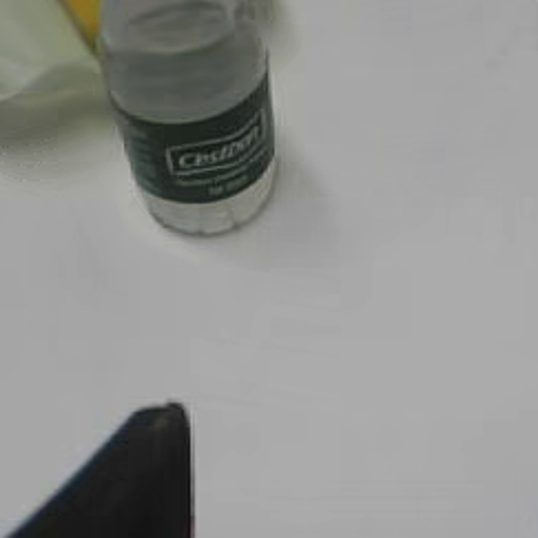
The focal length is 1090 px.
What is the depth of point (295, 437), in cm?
41.3
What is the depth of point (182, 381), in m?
0.43
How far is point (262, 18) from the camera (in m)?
0.55
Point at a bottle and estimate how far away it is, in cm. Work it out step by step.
Pixel: (180, 45)
Endpoints: (102, 61), (250, 14)
Span in the image = sqrt((250 - 102)^2 + (61 - 14)^2) = 155 px
Actual span: about 5.6 cm
Distance = focal length * actual span / span in the image = 1090 * 5.6 / 155 = 39.4 cm
